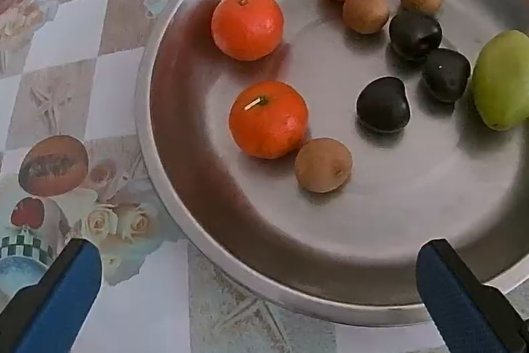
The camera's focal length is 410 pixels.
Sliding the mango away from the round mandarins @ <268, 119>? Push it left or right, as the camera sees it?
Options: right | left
right
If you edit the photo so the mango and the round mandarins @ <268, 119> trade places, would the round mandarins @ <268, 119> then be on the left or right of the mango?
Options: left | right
right
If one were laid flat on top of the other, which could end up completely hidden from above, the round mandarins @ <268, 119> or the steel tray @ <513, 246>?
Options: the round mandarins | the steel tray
the round mandarins
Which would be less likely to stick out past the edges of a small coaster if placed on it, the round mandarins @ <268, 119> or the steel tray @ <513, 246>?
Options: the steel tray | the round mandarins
the round mandarins
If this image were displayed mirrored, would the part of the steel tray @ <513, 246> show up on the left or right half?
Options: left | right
left
